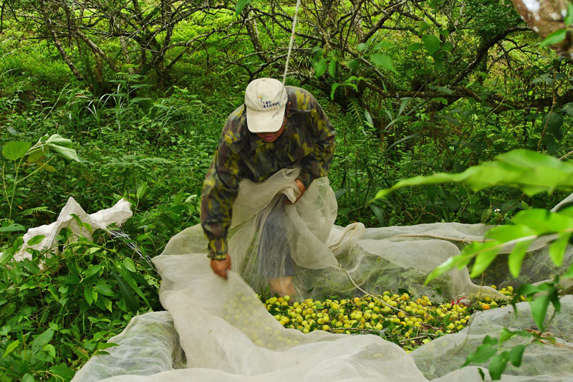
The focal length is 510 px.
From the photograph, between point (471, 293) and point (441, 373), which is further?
point (471, 293)

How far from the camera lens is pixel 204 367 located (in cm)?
188

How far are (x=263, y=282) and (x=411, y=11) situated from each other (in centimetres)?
322

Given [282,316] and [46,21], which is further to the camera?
[46,21]

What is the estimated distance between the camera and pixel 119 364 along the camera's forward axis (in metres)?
1.81

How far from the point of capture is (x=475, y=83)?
3.18 m

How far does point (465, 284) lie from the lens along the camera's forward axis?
243 cm

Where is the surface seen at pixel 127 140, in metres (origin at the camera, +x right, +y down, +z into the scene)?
(-1.26, -0.40, 4.02)

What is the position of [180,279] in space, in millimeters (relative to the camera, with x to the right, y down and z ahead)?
(-513, 432, 2465)

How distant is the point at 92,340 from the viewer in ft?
6.82

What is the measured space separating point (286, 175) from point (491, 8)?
175cm

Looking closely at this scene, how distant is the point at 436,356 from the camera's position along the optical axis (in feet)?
5.39

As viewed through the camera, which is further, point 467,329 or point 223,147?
point 223,147

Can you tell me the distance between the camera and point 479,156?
319 centimetres

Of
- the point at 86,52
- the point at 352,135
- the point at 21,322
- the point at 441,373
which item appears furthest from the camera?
the point at 86,52

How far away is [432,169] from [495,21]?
3.24 feet

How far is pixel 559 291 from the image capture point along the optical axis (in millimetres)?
2025

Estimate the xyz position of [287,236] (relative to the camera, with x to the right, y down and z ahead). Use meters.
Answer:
(0.01, 0.23, 2.54)

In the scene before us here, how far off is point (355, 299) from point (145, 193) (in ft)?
5.30

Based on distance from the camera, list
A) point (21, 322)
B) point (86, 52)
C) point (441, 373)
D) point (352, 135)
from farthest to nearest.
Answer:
point (86, 52) → point (352, 135) → point (21, 322) → point (441, 373)

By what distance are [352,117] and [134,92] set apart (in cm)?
220

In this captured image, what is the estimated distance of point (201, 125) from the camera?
4531 mm

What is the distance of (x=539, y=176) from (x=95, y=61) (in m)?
5.37
